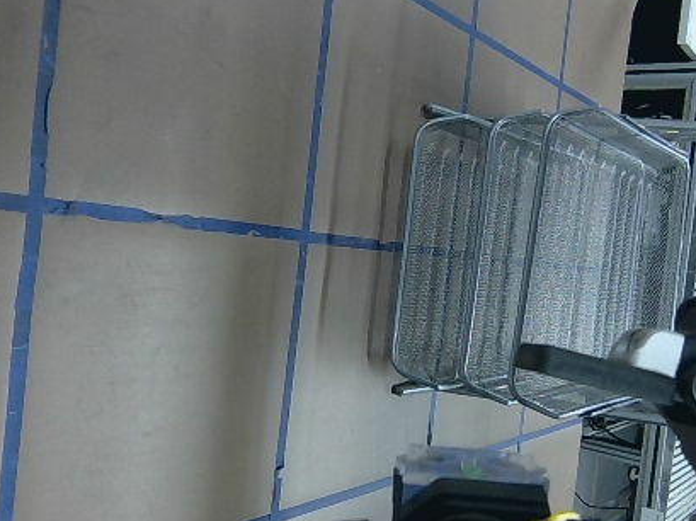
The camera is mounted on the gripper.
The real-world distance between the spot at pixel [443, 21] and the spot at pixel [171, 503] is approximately 0.519 m.
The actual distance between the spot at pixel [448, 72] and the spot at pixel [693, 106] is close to 1.153 m.
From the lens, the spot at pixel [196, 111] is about 0.562 m away.
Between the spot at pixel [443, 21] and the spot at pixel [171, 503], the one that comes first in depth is the spot at pixel [171, 503].
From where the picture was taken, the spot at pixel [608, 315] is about 0.939 m away.
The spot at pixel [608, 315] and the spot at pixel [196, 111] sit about 0.591 m from each other.
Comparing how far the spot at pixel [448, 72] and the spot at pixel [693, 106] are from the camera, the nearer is the spot at pixel [448, 72].
